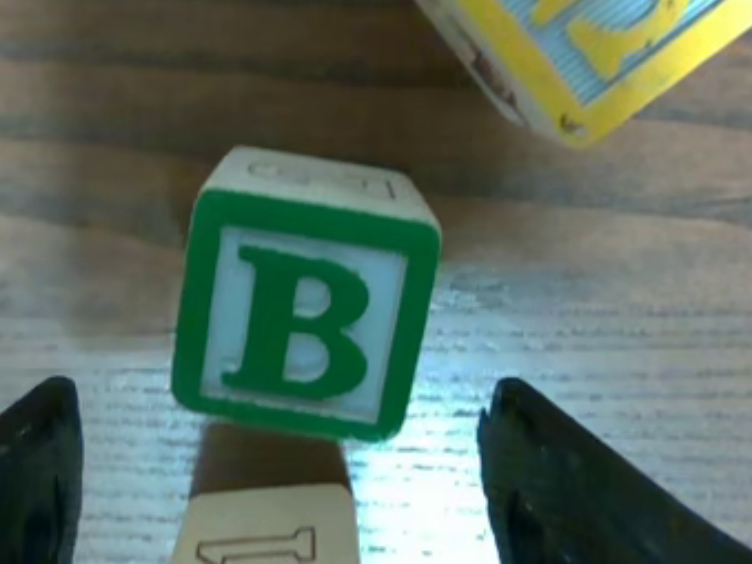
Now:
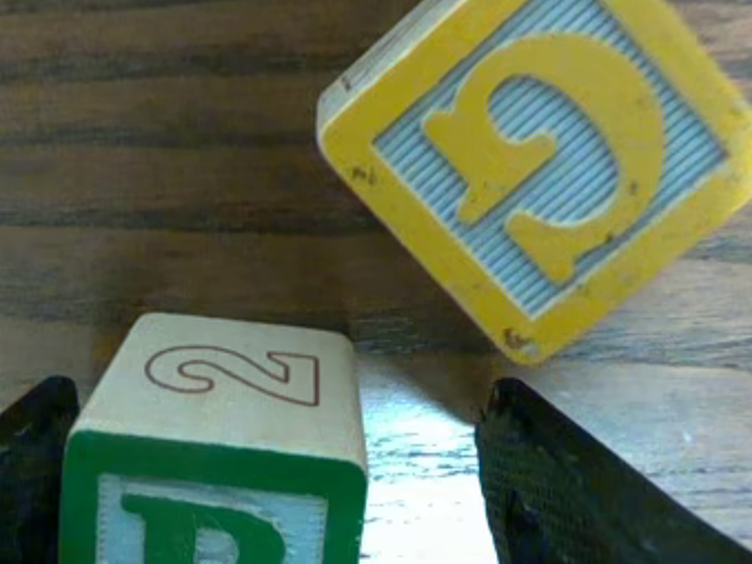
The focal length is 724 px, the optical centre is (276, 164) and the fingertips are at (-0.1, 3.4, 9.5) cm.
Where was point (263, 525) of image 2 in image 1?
[353, 277]
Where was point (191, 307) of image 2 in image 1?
[274, 146]
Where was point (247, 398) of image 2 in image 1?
[337, 189]
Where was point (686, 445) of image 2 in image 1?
[688, 289]
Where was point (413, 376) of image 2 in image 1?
[455, 220]
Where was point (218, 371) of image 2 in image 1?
[310, 175]
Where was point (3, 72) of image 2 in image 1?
out of view
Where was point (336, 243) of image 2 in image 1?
[402, 95]
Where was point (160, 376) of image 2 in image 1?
[263, 173]
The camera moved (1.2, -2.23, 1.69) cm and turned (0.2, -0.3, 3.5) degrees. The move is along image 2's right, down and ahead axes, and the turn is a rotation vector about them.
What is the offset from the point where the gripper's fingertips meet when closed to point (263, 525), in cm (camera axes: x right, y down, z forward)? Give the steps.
Match in image 1: (353, 277)
Lens distortion: small
Without the rotation = (353, 277) rotated by (-0.2, 0.3, -3.5) degrees = (364, 275)
Shift in y = 275 - 525 = -250 px
Pixels from centre = 275 - 164 = 111 px
Depth = (focal length * move down - pixels from centre * move ahead) / shift = (724 * (-2.23) - 111 * 1.69) / (-250) = (-1614.52 - 187.59) / (-250) = -1802.11 / (-250) = 7.2 cm
Right of the camera = (x - centre x) * depth / focal length = (263 - 276) * 7.2 / 724 = -0.1 cm
Down from the camera = (y - centre y) * depth / focal length = (525 - 164) * 7.2 / 724 = 3.6 cm
Offset = (right, down, depth) - fingertips = (-0.1, 3.6, 7.2) - (-0.1, 3.4, 9.5) = (0.0, 0.2, -2.3) cm
Would the fingertips close on that exact spot? yes
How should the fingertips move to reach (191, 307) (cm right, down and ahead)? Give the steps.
Match in image 1: (274, 146)
Lens distortion: small
Without the rotation = (274, 146) rotated by (-0.2, 0.3, -3.5) degrees = (277, 149)
Shift in y = 149 - 307 = -158 px
Pixels from centre = 149 - 164 = -15 px
Depth = (focal length * move down - pixels from centre * move ahead) / shift = (724 * (-2.23) - (-15) * 1.69) / (-158) = (-1614.52 - (-25.35)) / (-158) = -1589.17 / (-158) = 10.1 cm
Right of the camera = (x - centre x) * depth / focal length = (191 - 276) * 10.1 / 724 = -1.2 cm
Down from the camera = (y - centre y) * depth / focal length = (307 - 164) * 10.1 / 724 = 2.0 cm
Offset = (right, down, depth) - fingertips = (-1.2, 2.0, 10.1) - (-0.1, 3.4, 9.5) = (-1.1, -1.4, 0.6) cm
Would the fingertips close on that exact spot? maybe
